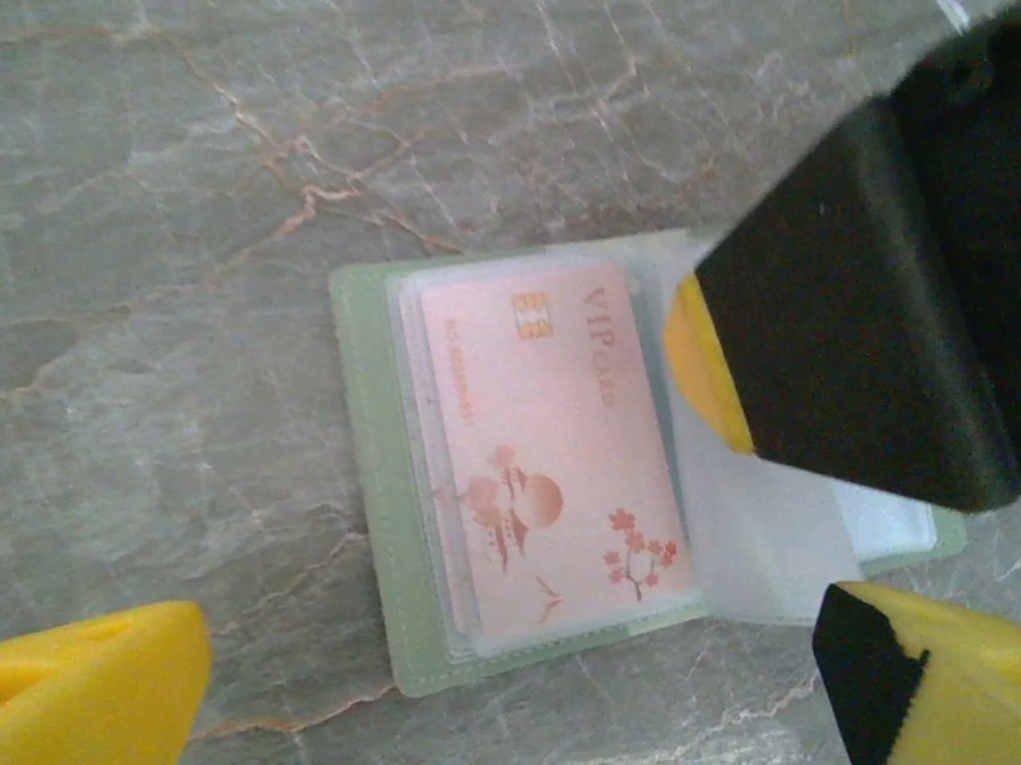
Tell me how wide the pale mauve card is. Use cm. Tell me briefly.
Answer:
Roughly 5.4 cm.
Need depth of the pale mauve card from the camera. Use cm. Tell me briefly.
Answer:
15.4 cm, roughly.
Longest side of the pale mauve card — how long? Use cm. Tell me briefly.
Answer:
It measures roughly 9.2 cm.
